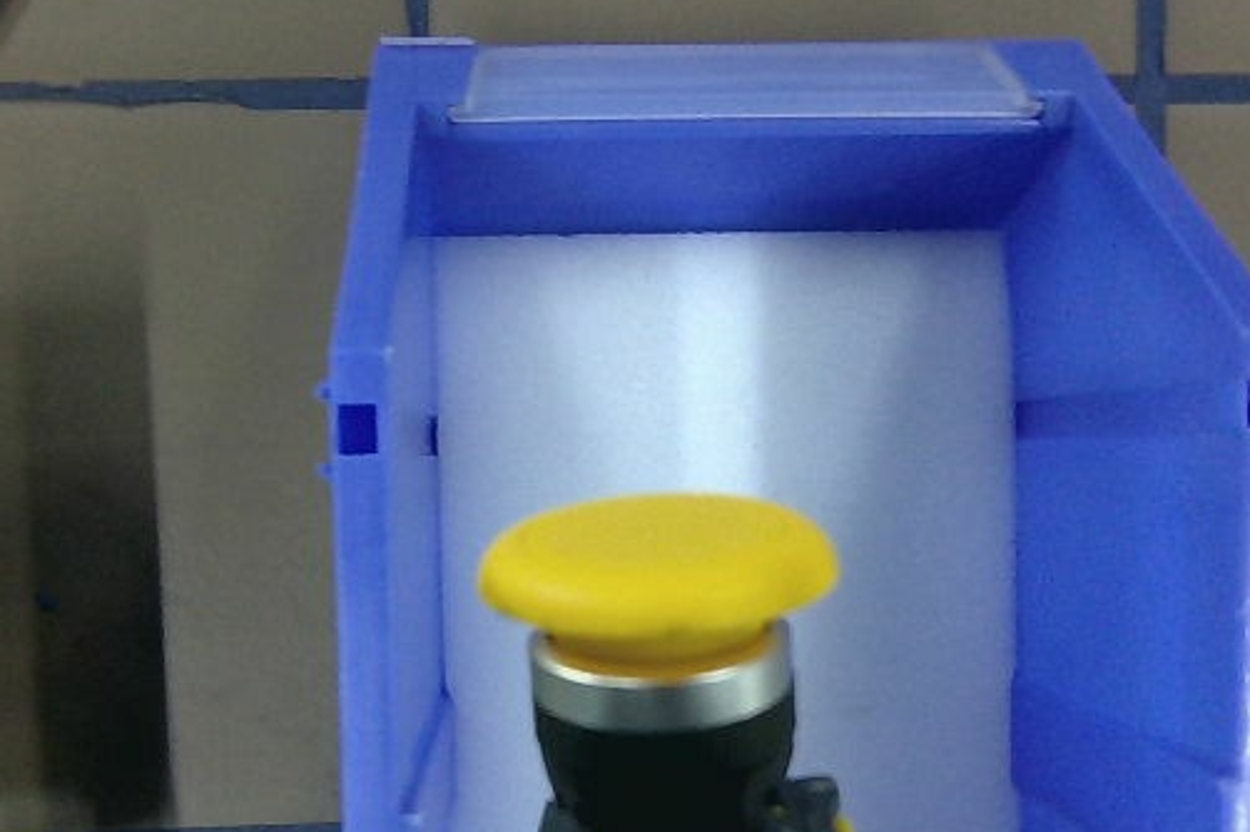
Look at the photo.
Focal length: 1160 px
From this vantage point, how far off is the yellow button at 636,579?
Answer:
~12.9 centimetres
